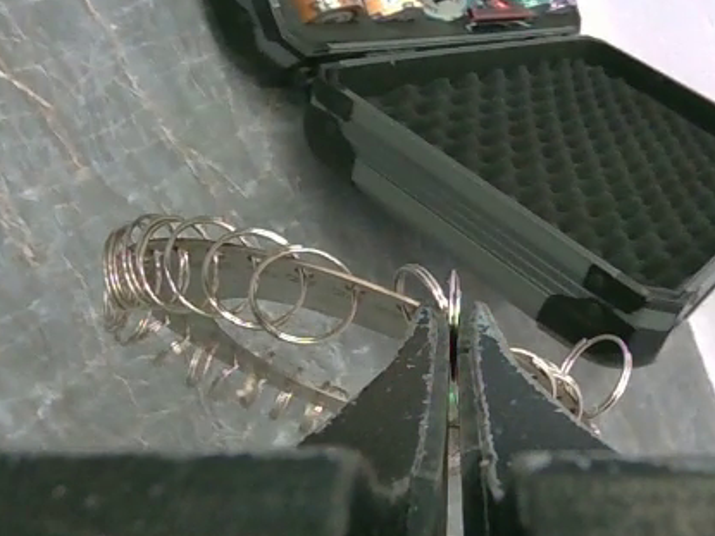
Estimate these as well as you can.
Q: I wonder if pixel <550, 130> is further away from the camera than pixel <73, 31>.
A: yep
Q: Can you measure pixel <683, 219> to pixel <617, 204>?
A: about 0.040 m
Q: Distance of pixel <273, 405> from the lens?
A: about 0.368 m
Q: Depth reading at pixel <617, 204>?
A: about 0.392 m
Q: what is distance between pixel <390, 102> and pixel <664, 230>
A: about 0.163 m
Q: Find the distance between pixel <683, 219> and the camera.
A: about 0.394 m
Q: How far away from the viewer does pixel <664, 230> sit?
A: about 0.374 m
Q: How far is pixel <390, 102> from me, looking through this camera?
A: about 0.405 m
